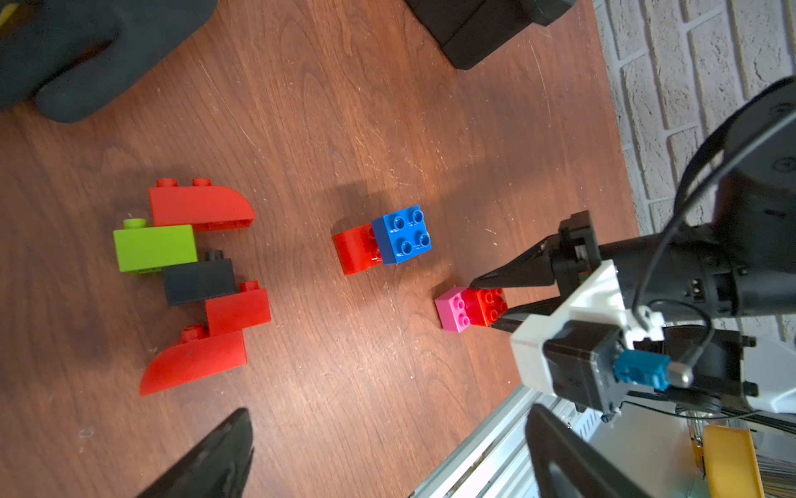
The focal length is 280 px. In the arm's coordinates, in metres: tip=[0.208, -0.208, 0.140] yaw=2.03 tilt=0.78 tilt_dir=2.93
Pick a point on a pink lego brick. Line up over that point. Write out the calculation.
Pink lego brick: at (454, 318)
Where the gripper would land: (299, 348)
Gap right in the picture ≈ 0.136 m
Gap up in the picture ≈ 0.014 m
Picture right, in the arm's axes = (cos(yaw), sin(yaw)) = (cos(2.03), sin(2.03)) = (-0.443, 0.896)
Picture up, in the arm's axes = (-sin(yaw), cos(yaw)) = (-0.896, -0.443)
Move = gap right * picture right + gap up * picture up = 0.136 * (-0.443, 0.896) + 0.014 * (-0.896, -0.443) = (-0.073, 0.116) m
New position = tip + move = (0.208, -0.208) + (-0.073, 0.116) = (0.135, -0.092) m
Length of the move = sqrt((-0.073)^2 + 0.116^2) = 0.137 m
Lined up already (within 0.02 m)? 0.137 >= 0.02, so no
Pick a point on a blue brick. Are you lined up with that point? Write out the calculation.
Blue brick: at (399, 229)
Where the gripper would land: (299, 348)
Gap right in the picture ≈ 0.047 m
Gap up in the picture ≈ 0.076 m
Picture right, in the arm's axes = (cos(yaw), sin(yaw)) = (cos(2.03), sin(2.03)) = (-0.443, 0.896)
Picture up, in the arm's axes = (-sin(yaw), cos(yaw)) = (-0.896, -0.443)
Move = gap right * picture right + gap up * picture up = 0.047 * (-0.443, 0.896) + 0.076 * (-0.896, -0.443) = (-0.089, 0.008) m
New position = tip + move = (0.208, -0.208) + (-0.089, 0.008) = (0.119, -0.200) m
Length of the move = sqrt((-0.089)^2 + 0.008^2) = 0.089 m
Lined up (within 0.02 m)? 0.089 >= 0.02, so no
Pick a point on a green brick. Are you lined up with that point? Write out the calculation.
Green brick: at (150, 247)
Where the gripper would land: (299, 348)
Gap right in the picture ≈ -0.083 m
Gap up in the picture ≈ 0.060 m
Picture right, in the arm's axes = (cos(yaw), sin(yaw)) = (cos(2.03), sin(2.03)) = (-0.443, 0.896)
Picture up, in the arm's axes = (-sin(yaw), cos(yaw)) = (-0.896, -0.443)
Move = gap right * picture right + gap up * picture up = -0.083 * (-0.443, 0.896) + 0.060 * (-0.896, -0.443) = (-0.017, -0.101) m
New position = tip + move = (0.208, -0.208) + (-0.017, -0.101) = (0.191, -0.309) m
Length of the move = sqrt((-0.017)^2 + (-0.101)^2) = 0.102 m
Lined up (within 0.02 m)? 0.102 >= 0.02, so no
